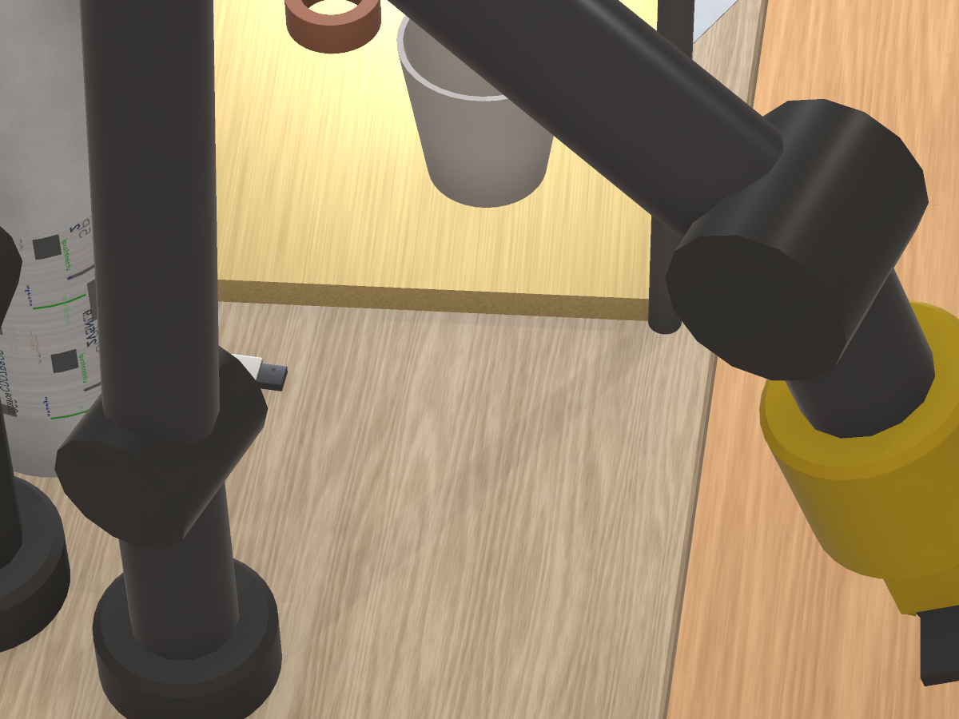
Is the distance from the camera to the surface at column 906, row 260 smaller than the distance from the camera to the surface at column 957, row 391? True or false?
false
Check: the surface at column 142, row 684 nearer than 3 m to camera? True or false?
true
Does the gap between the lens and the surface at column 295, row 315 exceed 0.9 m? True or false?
true
